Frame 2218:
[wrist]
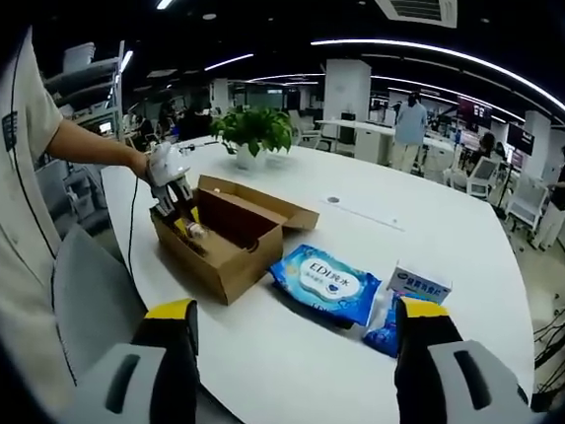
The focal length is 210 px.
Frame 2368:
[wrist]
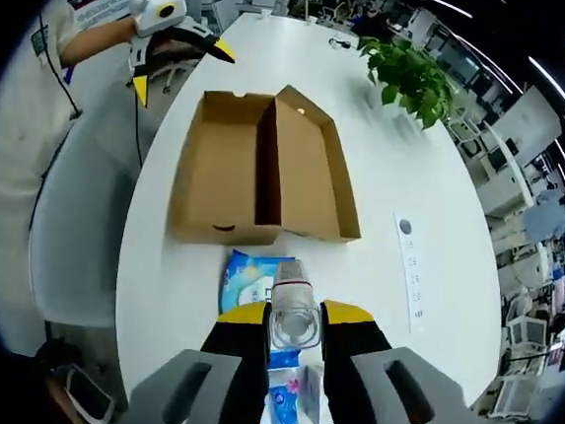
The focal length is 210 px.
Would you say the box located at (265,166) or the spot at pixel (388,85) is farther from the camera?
The spot at pixel (388,85)
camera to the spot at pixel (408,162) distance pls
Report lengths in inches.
21.3in
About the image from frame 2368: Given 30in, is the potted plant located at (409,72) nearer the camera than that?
Yes
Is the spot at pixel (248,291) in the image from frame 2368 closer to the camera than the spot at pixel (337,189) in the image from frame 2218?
Yes
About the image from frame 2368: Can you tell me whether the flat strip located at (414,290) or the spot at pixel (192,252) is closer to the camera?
The spot at pixel (192,252)
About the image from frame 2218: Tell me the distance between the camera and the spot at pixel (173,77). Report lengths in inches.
187.7in
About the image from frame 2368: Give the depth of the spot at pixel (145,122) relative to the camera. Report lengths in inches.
14.4in
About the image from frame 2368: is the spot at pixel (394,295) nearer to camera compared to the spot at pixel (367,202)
Yes
